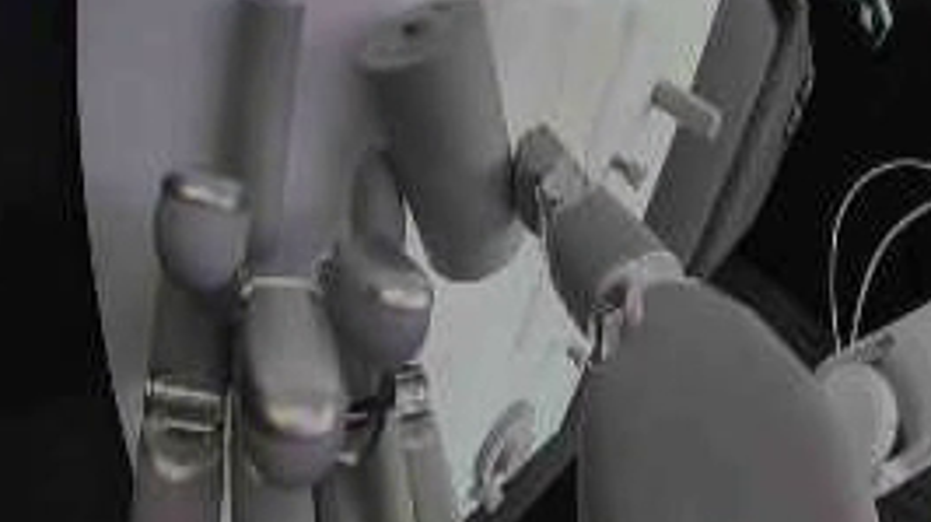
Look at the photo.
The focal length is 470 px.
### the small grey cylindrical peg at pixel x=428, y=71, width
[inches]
It's about 1.2 in across.

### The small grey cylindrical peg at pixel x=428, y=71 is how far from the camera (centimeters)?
10.3 cm.

